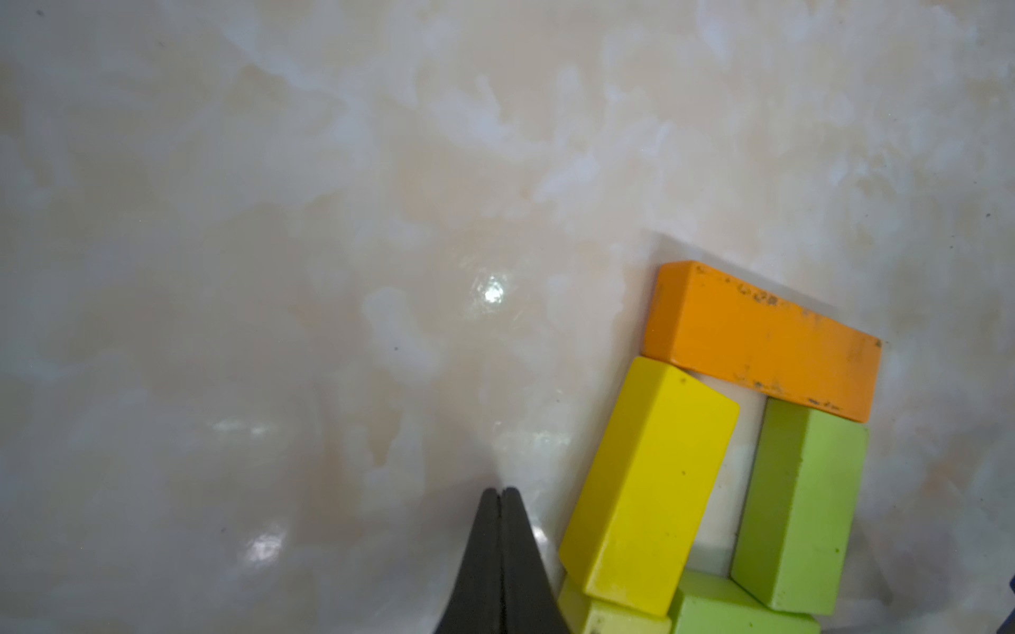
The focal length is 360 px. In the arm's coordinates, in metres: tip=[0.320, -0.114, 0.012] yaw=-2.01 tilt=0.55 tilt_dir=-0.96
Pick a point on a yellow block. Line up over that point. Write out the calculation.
Yellow block: at (648, 490)
Going straight down, the gripper lands at: (499, 503)
Gap right in the picture ≈ 0.038 m
Gap up in the picture ≈ 0.004 m
Picture right, in the arm's axes = (cos(yaw), sin(yaw)) = (cos(-2.01), sin(-2.01)) = (-0.425, -0.905)
Picture up, in the arm's axes = (-sin(yaw), cos(yaw)) = (0.905, -0.425)
Move = gap right × picture right + gap up × picture up = 0.038 × (-0.425, -0.905) + 0.004 × (0.905, -0.425) = (-0.013, -0.036) m
Target = tip + move = (0.320, -0.114) + (-0.013, -0.036) = (0.307, -0.150) m
Length of the move = √((-0.013)² + (-0.036)²) = 0.038 m
Lined up to begin with (within 0.02 m)? 0.038 ≥ 0.02, so no
